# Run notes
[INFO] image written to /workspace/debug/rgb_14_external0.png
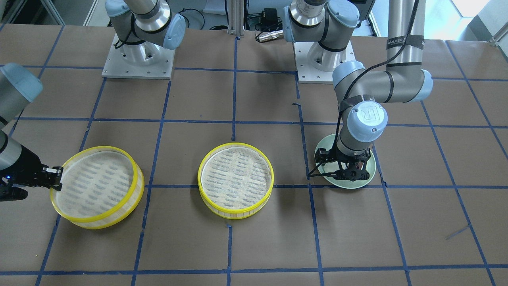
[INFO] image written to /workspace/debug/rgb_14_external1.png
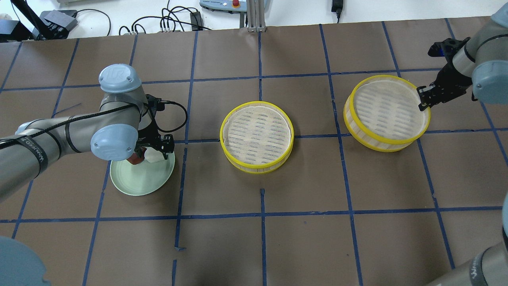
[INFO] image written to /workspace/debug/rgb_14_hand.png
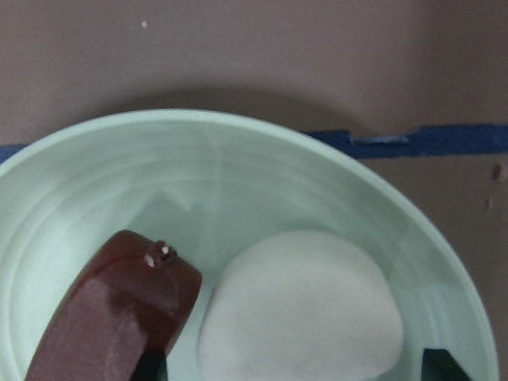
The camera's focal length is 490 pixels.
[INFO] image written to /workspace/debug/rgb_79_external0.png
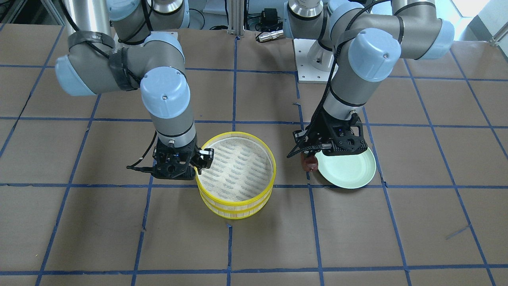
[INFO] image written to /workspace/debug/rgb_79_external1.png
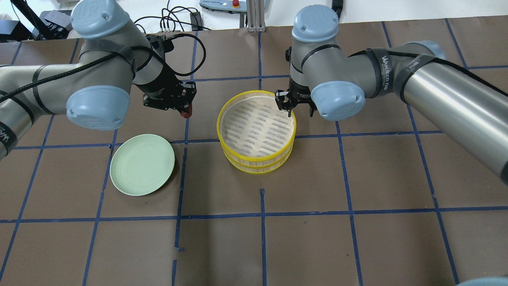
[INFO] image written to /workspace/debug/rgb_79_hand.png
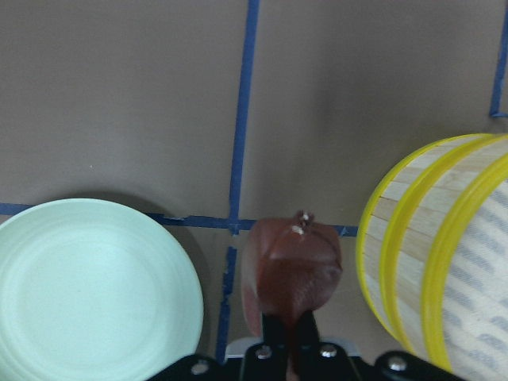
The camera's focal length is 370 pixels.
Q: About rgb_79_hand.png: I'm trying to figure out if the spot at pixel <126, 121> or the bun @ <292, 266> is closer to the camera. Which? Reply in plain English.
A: Weighing the spot at pixel <126, 121> against the bun @ <292, 266> for camera distance, the nearer is the bun @ <292, 266>.
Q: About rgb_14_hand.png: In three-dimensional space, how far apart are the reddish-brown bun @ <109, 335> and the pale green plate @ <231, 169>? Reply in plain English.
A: The 3D distance between the reddish-brown bun @ <109, 335> and the pale green plate @ <231, 169> comes to 6.4cm.
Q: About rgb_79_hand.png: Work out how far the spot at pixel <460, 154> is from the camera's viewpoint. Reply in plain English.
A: Relative to the camera, the spot at pixel <460, 154> sits at a depth of 28.5cm.
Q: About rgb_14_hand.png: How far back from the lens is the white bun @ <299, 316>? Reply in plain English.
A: Measured from the camera, the white bun @ <299, 316> is 16.5cm away.
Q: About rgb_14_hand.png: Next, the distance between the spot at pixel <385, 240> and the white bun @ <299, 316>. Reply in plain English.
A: The distance from the spot at pixel <385, 240> to the white bun @ <299, 316> is 3.9cm.
